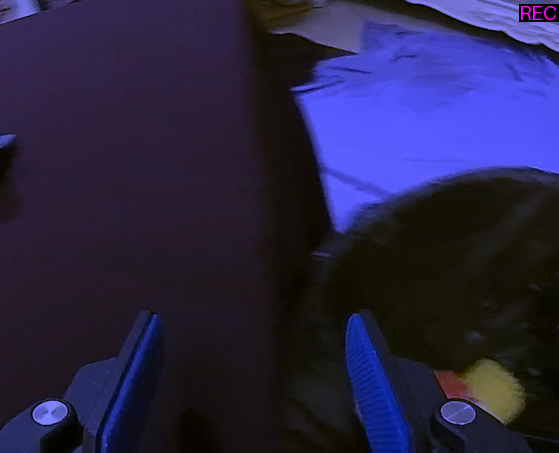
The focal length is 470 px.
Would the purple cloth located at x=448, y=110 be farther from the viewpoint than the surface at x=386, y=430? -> yes
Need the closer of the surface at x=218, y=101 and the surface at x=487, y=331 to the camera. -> It's the surface at x=218, y=101.
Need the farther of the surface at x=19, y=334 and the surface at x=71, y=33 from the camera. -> That would be the surface at x=71, y=33.
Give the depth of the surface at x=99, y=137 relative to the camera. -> Roughly 21.3 centimetres.
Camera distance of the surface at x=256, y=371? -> 13.2 centimetres.
